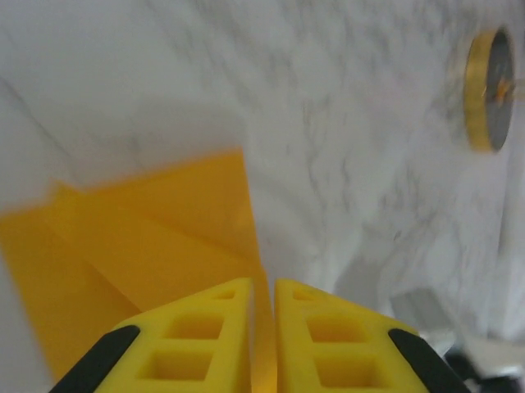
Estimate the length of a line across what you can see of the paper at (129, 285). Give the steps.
Actual size ≈ 10.0 cm
Opposite edges: (24, 306), (259, 261)
Apparent size = √((259 − 24)² + (306 − 261)²) = 239 px
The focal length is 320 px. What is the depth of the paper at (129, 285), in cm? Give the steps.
Distance from the camera = focal length × actual size ÷ apparent size = 320 × 10.0 ÷ 239 = 13.4 cm
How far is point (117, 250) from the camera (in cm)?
11.9
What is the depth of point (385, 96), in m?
0.247
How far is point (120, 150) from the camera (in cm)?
11.8
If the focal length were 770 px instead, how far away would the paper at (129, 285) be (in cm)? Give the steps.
Distance from the camera = focal length × actual size ÷ apparent size = 770 × 10.0 ÷ 239 = 32.2 cm
